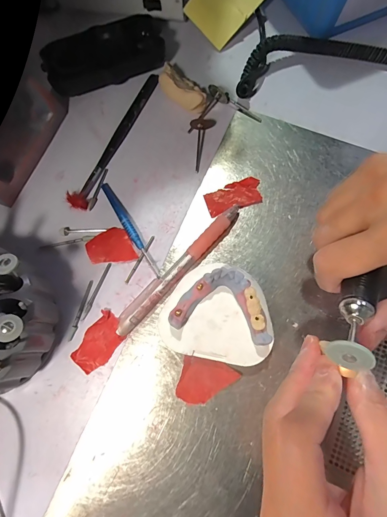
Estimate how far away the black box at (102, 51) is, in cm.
27.7
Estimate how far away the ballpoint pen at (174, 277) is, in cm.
23.3
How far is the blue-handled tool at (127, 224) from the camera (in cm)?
24.7
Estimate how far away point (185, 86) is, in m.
0.26
